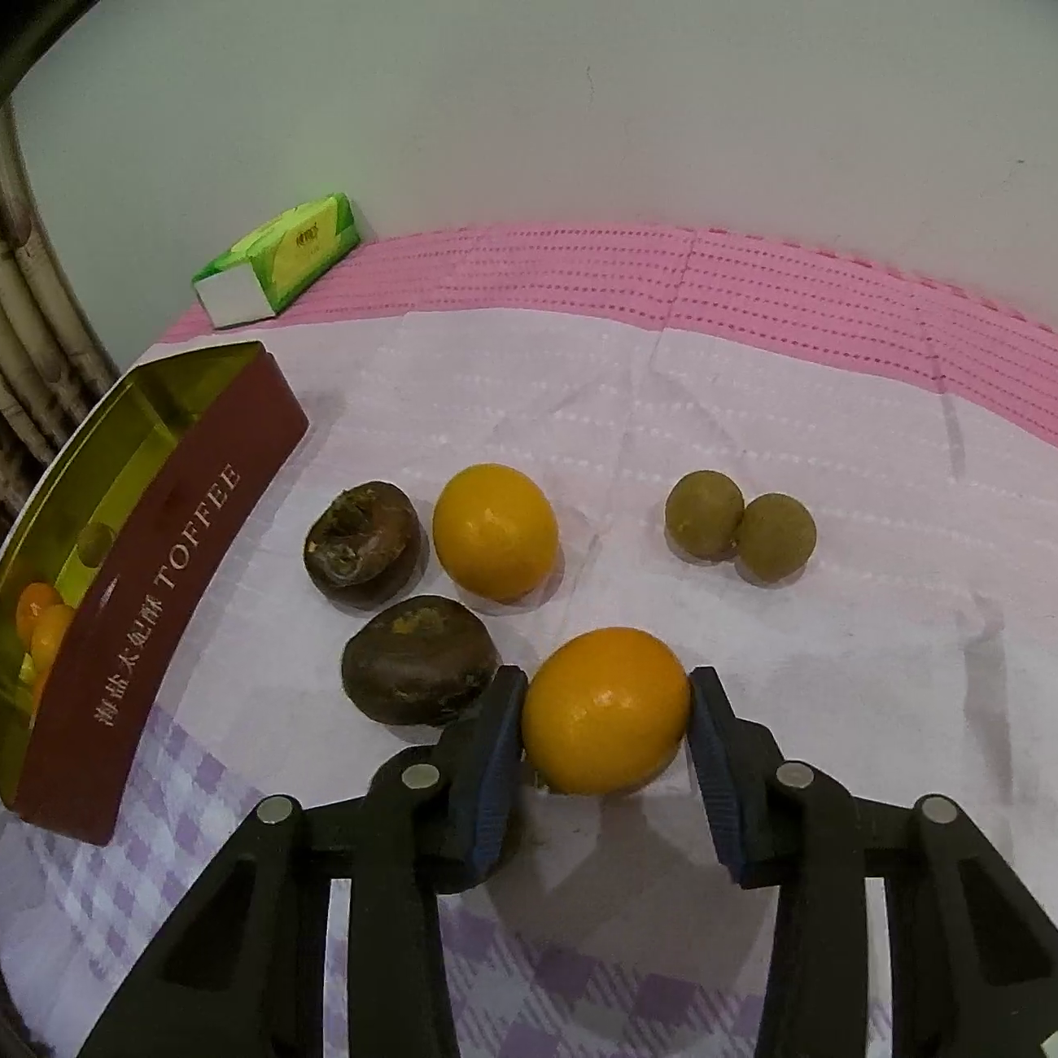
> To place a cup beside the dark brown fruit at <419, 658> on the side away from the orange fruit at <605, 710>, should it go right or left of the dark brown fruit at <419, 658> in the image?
Left.
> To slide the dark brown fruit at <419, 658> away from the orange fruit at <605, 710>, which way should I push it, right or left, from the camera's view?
Left.
